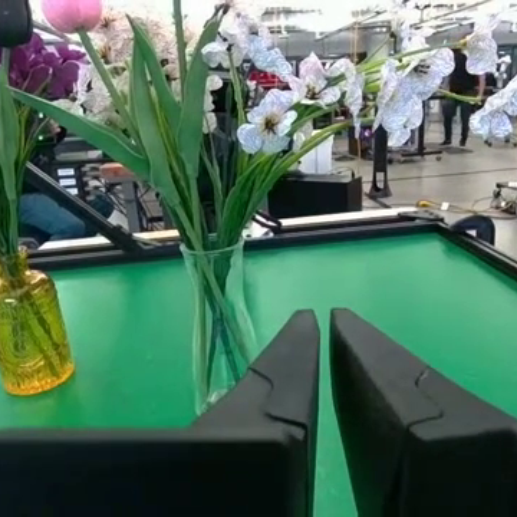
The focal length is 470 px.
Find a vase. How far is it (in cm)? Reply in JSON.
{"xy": [17, 303], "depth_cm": 41.5}
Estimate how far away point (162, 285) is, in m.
0.683
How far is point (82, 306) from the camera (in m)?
0.625
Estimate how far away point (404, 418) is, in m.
0.062
